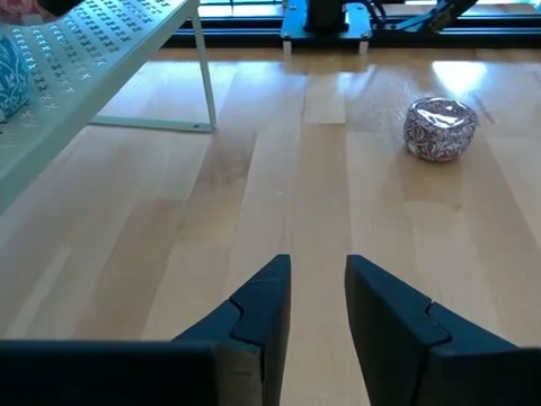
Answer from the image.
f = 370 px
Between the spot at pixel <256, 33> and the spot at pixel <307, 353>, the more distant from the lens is the spot at pixel <256, 33>.
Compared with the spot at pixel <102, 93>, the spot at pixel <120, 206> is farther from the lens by 0.13 metres.
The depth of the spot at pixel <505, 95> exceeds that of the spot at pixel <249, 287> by 0.33 metres.
